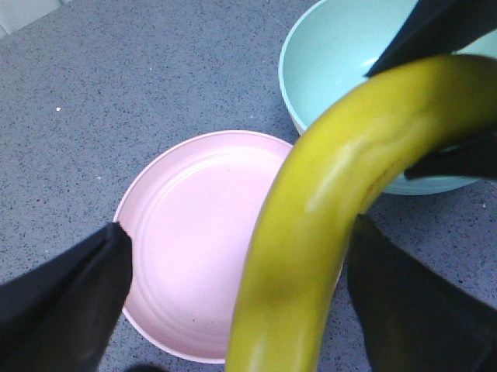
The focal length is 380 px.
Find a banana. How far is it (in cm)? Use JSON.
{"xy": [427, 104], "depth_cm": 12.7}
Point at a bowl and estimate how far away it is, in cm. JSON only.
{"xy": [338, 38], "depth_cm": 35.5}
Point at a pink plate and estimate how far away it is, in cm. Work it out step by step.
Position in the image: (187, 212)
Opposite edges: (152, 342), (218, 132)
Span in the image = √((218 − 152)² + (342 − 132)²) = 220 px
Real span ≈ 18.7 cm
Distance from the camera = focal length × real span ÷ span in the image = 380 × 18.7 ÷ 220 = 32.3 cm
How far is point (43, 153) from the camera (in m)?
0.416
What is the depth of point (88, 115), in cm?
43.4
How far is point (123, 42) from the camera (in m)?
0.488
